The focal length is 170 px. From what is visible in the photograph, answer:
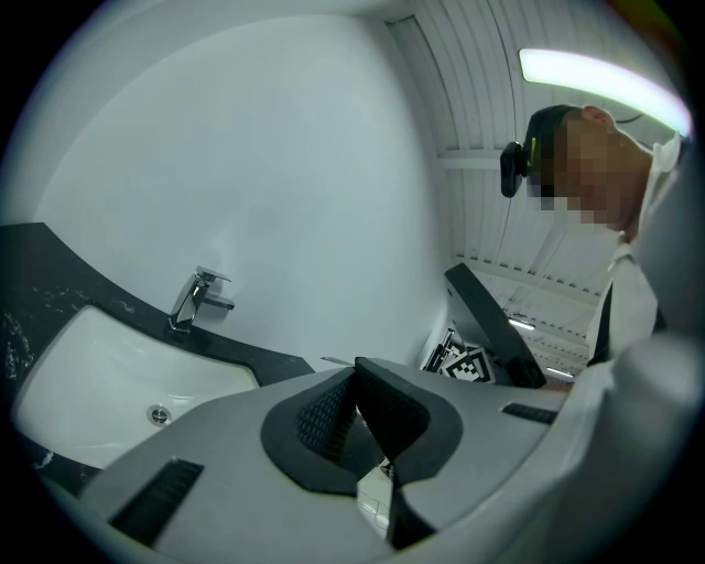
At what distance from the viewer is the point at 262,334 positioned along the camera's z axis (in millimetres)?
538

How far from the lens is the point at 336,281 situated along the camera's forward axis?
2.450ft

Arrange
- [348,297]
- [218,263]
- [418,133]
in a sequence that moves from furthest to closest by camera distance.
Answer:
[418,133], [348,297], [218,263]

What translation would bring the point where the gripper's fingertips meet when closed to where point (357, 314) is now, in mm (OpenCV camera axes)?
(13, 148, 821)

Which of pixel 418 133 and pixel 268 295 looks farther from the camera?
pixel 418 133

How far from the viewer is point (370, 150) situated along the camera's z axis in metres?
0.682

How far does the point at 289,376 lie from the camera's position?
467 mm

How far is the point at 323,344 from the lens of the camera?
0.781 meters

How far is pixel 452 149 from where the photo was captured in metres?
1.211

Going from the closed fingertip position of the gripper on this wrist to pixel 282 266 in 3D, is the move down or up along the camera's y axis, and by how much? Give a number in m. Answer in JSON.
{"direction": "up", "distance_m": 0.098}

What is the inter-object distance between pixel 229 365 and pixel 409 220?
123.5 centimetres

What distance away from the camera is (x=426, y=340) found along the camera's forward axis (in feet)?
8.601

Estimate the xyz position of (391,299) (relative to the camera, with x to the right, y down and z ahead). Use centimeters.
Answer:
(27.8, 14.7, 119.9)

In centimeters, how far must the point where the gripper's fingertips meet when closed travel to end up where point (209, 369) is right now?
42.5

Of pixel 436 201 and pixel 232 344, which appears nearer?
pixel 232 344

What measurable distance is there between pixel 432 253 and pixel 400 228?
0.826m

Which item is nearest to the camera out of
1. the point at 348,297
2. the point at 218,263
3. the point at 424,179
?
the point at 218,263

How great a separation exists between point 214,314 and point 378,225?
0.818 m

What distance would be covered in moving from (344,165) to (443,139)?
134.6cm

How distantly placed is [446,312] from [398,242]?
123.52 inches

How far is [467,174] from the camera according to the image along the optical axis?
1.340 meters

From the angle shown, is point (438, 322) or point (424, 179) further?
point (438, 322)

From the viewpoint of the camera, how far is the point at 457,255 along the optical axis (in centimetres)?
247.5

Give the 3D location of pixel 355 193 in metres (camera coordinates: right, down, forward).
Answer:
(0.006, -0.383, 0.692)

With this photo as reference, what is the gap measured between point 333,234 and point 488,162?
149.7cm

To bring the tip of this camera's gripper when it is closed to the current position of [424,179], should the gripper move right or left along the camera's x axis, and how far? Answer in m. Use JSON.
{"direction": "right", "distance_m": 0.560}

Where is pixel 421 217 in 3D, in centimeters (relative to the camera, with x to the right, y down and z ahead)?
(54.7, -50.1, 124.9)
